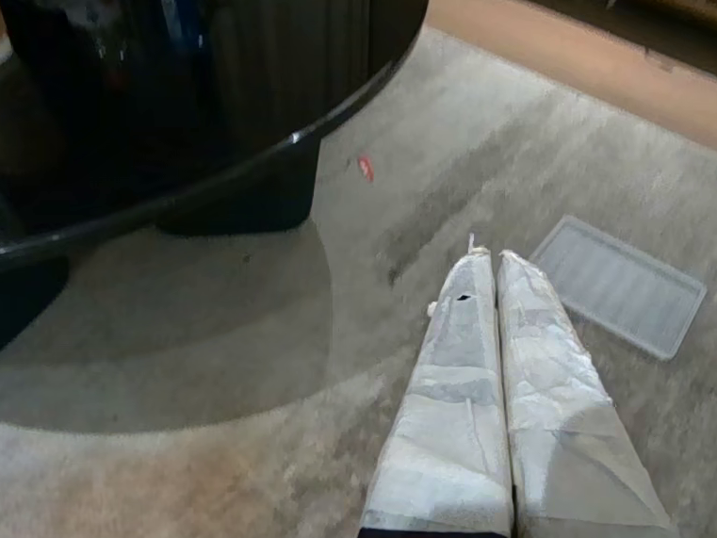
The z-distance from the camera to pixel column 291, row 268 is 38.4 in.
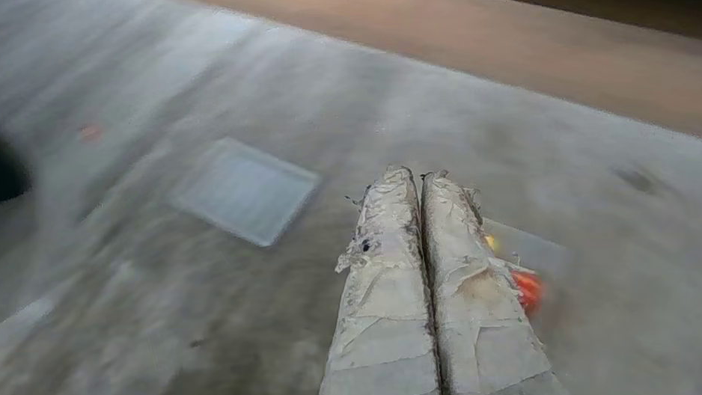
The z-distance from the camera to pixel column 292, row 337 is 31.7 in.
